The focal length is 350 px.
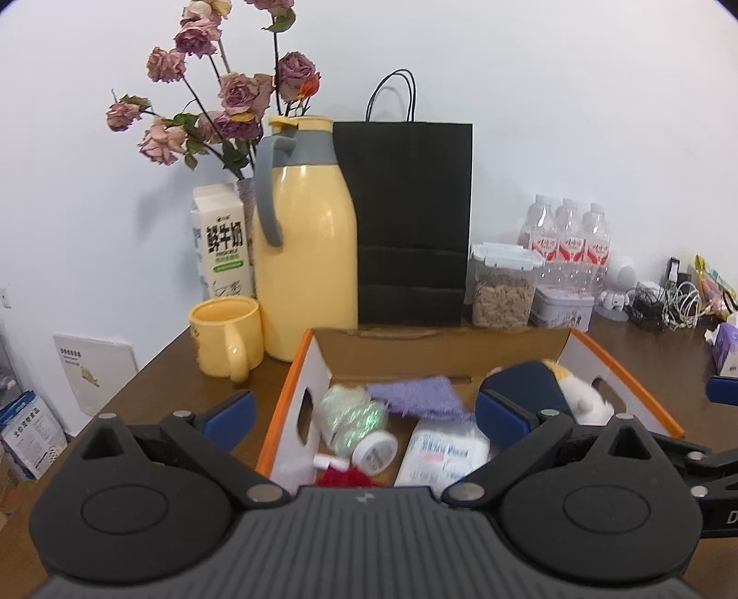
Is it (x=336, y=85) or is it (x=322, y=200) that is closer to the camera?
(x=322, y=200)

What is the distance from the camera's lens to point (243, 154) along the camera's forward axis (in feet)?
1.60

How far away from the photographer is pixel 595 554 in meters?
0.04

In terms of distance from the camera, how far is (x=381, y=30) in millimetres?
485

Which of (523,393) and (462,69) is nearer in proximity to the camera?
(523,393)

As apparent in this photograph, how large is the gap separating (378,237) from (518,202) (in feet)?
0.95

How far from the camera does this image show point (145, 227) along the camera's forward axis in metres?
0.66

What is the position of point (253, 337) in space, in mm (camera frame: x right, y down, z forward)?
(-142, 36, 414)

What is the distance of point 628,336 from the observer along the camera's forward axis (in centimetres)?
50.8

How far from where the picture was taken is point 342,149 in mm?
496

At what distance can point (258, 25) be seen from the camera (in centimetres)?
48.6

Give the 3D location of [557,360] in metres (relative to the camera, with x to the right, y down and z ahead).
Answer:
(0.247, 0.068, 0.395)

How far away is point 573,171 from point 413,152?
34.4 cm

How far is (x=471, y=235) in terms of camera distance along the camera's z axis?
24.42 inches

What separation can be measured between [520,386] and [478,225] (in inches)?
16.32

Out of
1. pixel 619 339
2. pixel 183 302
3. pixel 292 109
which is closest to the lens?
pixel 292 109

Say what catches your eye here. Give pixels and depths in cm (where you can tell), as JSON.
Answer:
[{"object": "milk carton", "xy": [221, 239], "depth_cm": 47.8}, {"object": "white packet", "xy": [443, 454], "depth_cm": 23.3}, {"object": "purple cloth", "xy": [415, 395]}, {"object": "tin", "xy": [559, 311], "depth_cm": 51.6}, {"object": "iridescent jar", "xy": [353, 414], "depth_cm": 27.6}, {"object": "yellow mug", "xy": [229, 335], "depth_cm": 36.8}]

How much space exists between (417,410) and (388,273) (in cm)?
31.2
